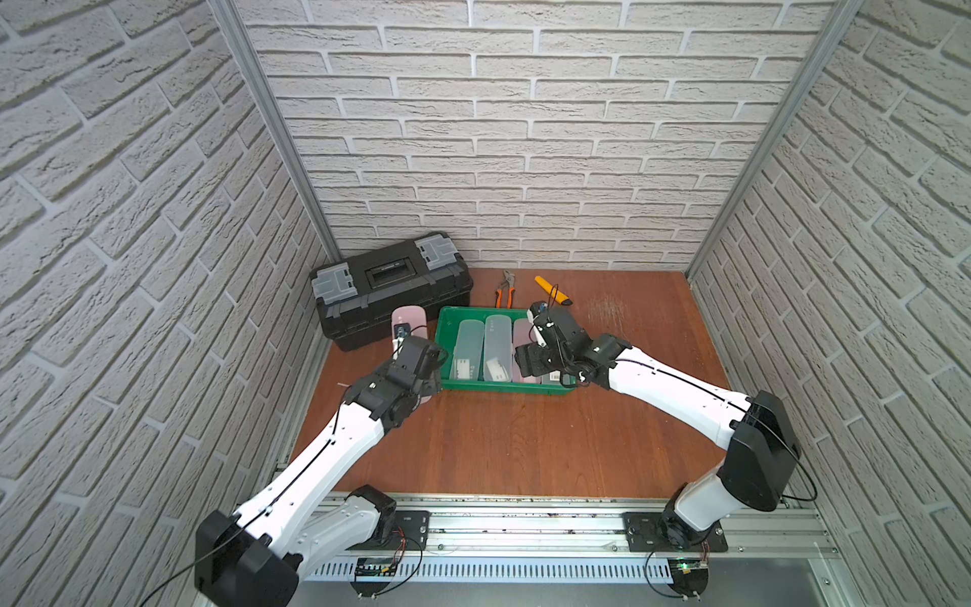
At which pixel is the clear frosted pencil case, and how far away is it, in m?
(465, 365), 0.985 m
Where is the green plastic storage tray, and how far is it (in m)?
(447, 318), 1.069 m
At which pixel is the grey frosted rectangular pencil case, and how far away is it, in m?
(555, 376), 0.927 m
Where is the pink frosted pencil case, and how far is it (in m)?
(416, 316), 0.830 m
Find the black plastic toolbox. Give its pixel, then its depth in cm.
(357, 298), 92.8 cm
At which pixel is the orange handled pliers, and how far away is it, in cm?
(510, 277), 120.5 cm
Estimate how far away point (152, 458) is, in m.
0.589
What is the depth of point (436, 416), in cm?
91.9
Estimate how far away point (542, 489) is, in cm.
81.5
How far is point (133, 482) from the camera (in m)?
0.556
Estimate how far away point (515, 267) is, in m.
1.260
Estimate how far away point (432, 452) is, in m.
0.862
